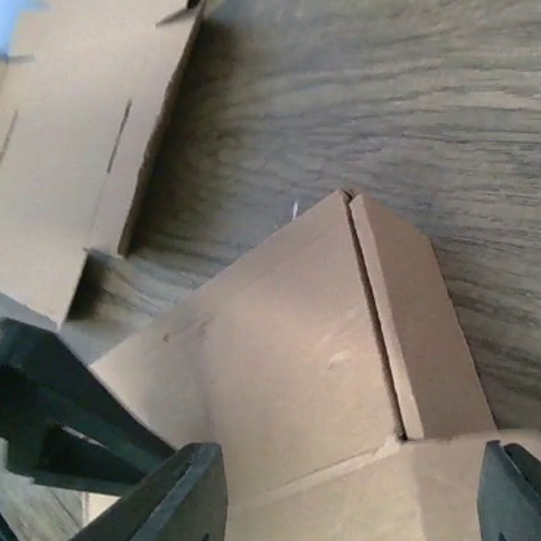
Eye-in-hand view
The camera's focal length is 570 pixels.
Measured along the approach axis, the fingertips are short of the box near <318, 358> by 88 mm.
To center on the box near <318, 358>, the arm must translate left.
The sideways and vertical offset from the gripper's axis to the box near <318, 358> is 11 mm left and 35 mm down.
